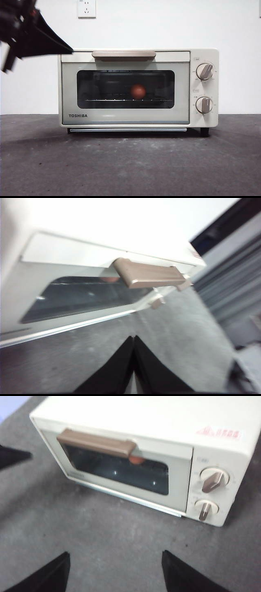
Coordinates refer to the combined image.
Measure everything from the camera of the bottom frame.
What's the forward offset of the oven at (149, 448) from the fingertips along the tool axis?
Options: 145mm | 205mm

205mm

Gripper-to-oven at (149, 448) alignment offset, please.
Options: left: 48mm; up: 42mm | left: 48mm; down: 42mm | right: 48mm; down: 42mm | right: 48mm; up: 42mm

right: 48mm; up: 42mm

